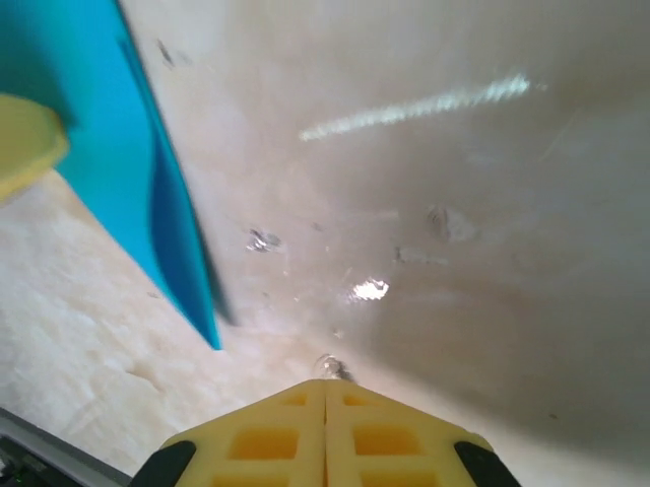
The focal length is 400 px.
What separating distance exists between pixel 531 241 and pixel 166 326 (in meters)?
0.130

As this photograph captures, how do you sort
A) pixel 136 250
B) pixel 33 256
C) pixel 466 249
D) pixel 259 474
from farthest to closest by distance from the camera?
pixel 33 256, pixel 136 250, pixel 466 249, pixel 259 474

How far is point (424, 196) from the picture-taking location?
7.9cm

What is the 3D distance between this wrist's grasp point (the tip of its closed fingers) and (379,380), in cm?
1.6

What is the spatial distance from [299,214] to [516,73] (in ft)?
0.177

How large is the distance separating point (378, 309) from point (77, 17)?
0.379ft

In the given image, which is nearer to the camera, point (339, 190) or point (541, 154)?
point (541, 154)

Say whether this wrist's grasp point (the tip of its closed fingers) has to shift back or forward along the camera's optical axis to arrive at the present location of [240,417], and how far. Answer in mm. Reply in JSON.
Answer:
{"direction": "back", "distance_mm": 22}

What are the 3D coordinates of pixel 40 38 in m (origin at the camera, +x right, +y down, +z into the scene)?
(-0.089, -0.065, 0.123)

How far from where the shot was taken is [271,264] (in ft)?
0.355

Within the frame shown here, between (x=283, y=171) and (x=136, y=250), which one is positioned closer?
(x=283, y=171)

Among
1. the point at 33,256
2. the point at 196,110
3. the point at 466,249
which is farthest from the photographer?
the point at 33,256

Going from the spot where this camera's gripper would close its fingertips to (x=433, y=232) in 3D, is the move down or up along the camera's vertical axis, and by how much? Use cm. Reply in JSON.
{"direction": "up", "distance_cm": 3.8}

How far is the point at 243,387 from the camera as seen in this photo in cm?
13.8

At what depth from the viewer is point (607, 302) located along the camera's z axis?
68 millimetres

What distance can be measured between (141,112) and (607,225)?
11.4 centimetres

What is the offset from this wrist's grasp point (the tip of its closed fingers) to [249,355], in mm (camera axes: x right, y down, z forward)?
(-25, 0, 36)

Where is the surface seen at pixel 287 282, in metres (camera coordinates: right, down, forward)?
(-0.010, 0.009, 0.107)

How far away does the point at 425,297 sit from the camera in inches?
3.43

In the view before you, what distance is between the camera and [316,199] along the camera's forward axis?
0.093 metres

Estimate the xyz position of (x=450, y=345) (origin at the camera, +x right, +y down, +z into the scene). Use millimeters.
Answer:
(28, 22, 88)

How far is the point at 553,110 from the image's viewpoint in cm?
6.3

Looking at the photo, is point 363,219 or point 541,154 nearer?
point 541,154

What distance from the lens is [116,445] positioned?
235mm

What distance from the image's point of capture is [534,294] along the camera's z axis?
0.074 meters

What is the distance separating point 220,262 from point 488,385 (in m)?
0.079

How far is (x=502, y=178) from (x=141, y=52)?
97 mm
